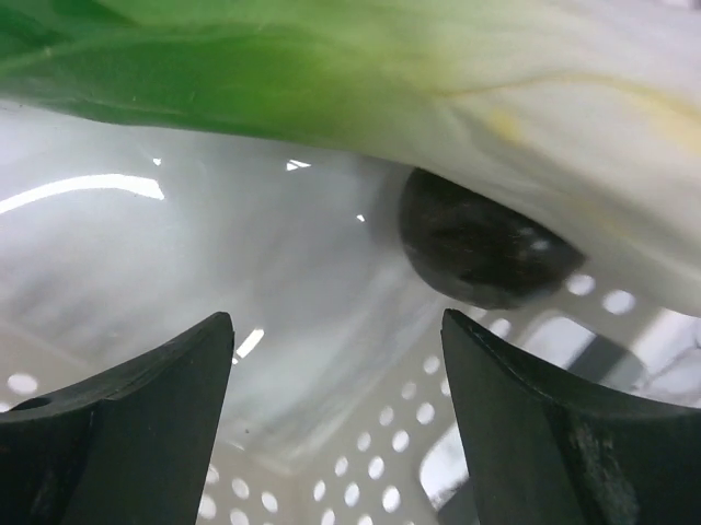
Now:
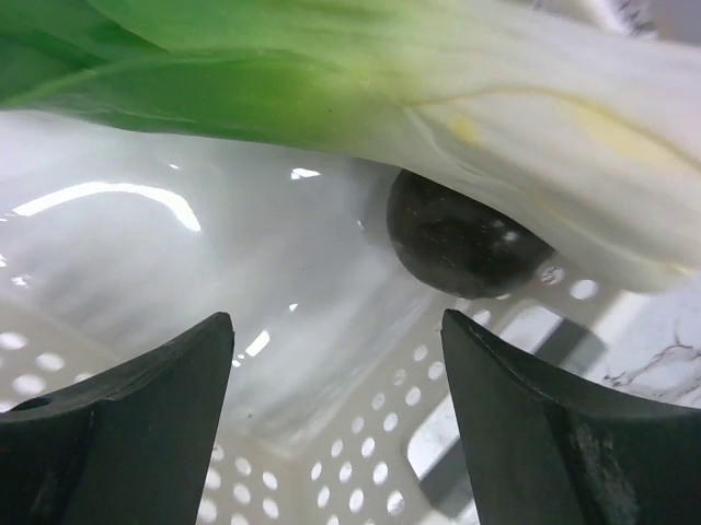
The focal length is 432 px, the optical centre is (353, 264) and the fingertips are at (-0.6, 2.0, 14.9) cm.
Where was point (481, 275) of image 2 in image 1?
[503, 285]
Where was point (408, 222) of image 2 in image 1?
[424, 228]
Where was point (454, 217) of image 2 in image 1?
[477, 224]
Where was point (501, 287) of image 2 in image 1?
[524, 297]
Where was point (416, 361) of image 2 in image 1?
[427, 374]
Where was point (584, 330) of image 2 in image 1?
[622, 350]
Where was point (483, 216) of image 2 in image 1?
[511, 223]
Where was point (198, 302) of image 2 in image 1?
[191, 308]
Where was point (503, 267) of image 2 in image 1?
[529, 277]
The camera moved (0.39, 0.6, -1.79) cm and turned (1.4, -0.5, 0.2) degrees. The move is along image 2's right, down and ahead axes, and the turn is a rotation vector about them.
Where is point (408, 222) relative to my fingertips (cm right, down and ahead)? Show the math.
Match in image 1: (424, 228)
Lens distortion: small
With the camera's turn undone = (424, 228) rotated by (-1.4, 0.5, -0.2) degrees = (428, 238)
Parallax in x = 428 − 408 = 20 px
Pixels from centre = 428 − 353 = 75 px
Depth = (focal length × move right − pixels from centre × move ahead) / parallax = (432 × 0.39 − 75 × (-1.79)) / 20 = (168.48 − (-134.25)) / 20 = 302.73 / 20 = 15.1 cm
Right of the camera = (x − centre x) × depth / focal length = (408 − 353) × 15.1 / 432 = 1.9 cm
Down from the camera = (y − centre y) × depth / focal length = (222 − 264) × 15.1 / 432 = -1.5 cm
From the fingertips = (right, down, depth) − fingertips = (1.9, -1.5, 15.1) − (-0.6, 2.0, 14.9) = (2.5, -3.5, 0.2) cm
If I closed now, would that point be between the fingertips? no
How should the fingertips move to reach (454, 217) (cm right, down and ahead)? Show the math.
Match in image 1: (477, 224)
Lens distortion: small
With the camera's turn undone = (477, 224) rotated by (-1.4, 0.5, -0.2) degrees = (481, 234)
Parallax in x = 481 − 454 = 27 px
Pixels from centre = 481 − 353 = 128 px
Depth = (focal length × move right − pixels from centre × move ahead) / parallax = (432 × 0.39 − 128 × (-1.79)) / 27 = (168.48 − (-229.12)) / 27 = 397.6 / 27 = 14.7 cm
Right of the camera = (x − centre x) × depth / focal length = (454 − 353) × 14.7 / 432 = 3.4 cm
Down from the camera = (y − centre y) × depth / focal length = (217 − 264) × 14.7 / 432 = -1.6 cm
From the fingertips = (right, down, depth) − fingertips = (3.4, -1.6, 14.7) − (-0.6, 2.0, 14.9) = (4.0, -3.6, -0.2) cm
If I closed now, would that point be between the fingertips? no
